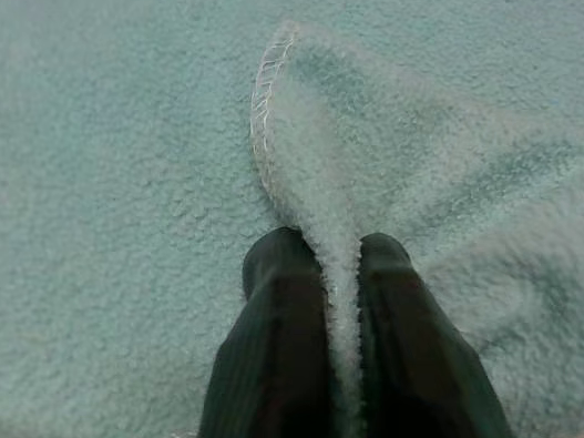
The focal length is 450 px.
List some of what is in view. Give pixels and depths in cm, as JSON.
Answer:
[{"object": "blanket", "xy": [303, 155], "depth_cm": 9.5}]

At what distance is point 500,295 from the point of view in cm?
8.4

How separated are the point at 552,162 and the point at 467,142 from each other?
0.02m

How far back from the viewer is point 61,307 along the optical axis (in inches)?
3.58

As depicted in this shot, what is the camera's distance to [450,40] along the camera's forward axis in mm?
121

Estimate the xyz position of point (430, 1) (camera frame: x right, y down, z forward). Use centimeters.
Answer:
(3.8, -6.0, 12.6)

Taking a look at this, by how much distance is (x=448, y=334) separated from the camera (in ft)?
0.21

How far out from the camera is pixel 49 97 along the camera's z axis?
10.5 cm

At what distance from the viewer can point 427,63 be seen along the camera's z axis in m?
0.12

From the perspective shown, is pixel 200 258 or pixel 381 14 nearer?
pixel 200 258

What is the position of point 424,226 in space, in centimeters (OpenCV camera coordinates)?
(2.8, 0.2, 9.7)

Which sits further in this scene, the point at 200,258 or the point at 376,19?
the point at 376,19

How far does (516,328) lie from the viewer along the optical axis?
0.266ft

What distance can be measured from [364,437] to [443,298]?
0.03 meters

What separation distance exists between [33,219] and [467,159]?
3.76 inches

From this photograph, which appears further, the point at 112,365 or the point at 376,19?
the point at 376,19

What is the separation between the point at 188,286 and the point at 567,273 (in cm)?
7.2

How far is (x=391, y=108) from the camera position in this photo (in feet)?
0.35
